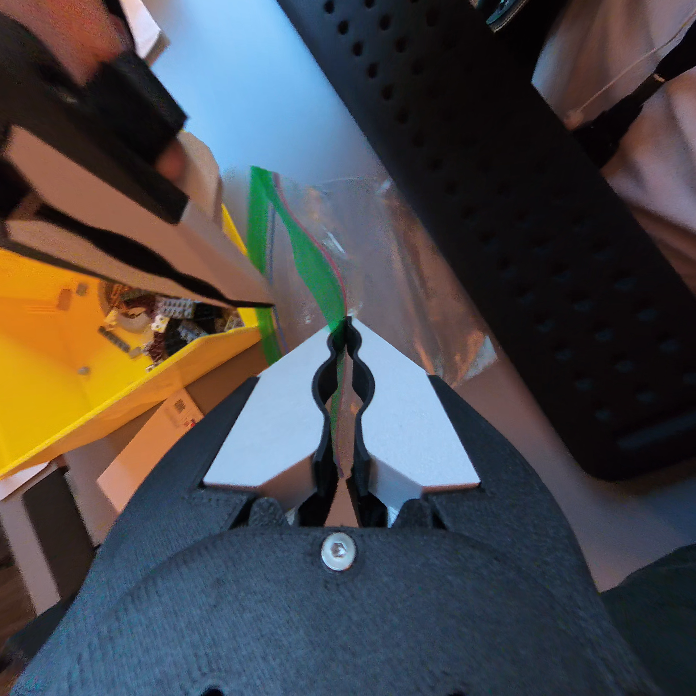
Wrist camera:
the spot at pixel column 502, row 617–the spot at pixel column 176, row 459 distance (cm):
7.1
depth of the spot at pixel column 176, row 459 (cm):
7.0
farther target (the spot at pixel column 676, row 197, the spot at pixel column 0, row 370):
spot at pixel column 0, row 370
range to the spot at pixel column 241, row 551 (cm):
5.0
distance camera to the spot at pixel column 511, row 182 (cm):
19.0
